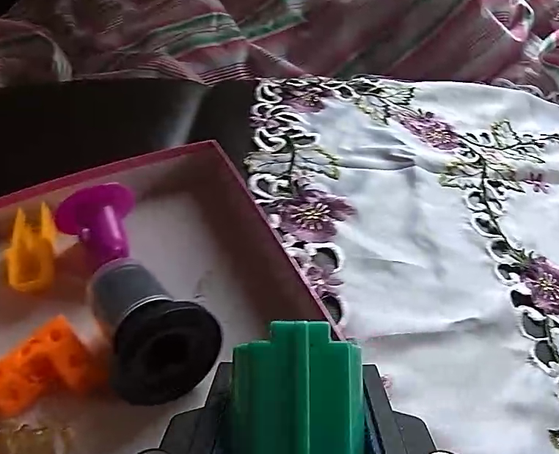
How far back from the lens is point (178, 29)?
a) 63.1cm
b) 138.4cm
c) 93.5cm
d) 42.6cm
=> a
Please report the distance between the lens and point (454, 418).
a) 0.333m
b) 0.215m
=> b
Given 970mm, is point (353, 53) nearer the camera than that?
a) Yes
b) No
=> a
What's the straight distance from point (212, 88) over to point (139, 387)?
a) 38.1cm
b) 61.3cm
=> a
